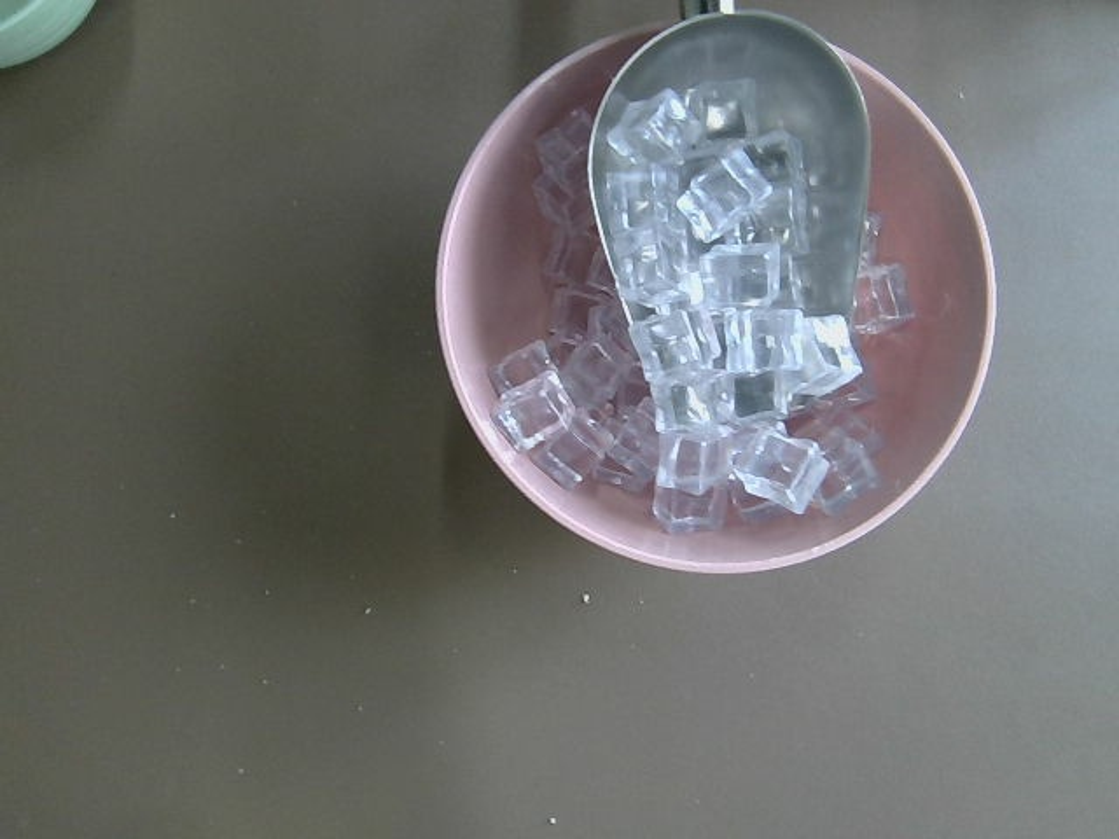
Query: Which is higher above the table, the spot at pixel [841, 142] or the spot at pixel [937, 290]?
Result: The spot at pixel [841, 142].
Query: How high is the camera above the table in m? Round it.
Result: About 0.37 metres.
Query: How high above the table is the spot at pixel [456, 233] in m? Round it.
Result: About 0.09 metres.
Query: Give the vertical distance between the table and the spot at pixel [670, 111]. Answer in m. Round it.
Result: About 0.10 metres.
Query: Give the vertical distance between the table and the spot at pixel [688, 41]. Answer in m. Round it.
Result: About 0.10 metres.
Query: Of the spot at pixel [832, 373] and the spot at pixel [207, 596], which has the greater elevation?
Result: The spot at pixel [832, 373].
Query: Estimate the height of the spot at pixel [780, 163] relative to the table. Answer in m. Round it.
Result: About 0.09 metres.
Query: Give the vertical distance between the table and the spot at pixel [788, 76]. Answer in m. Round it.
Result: About 0.10 metres.
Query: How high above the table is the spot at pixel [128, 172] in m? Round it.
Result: About 0.00 metres.
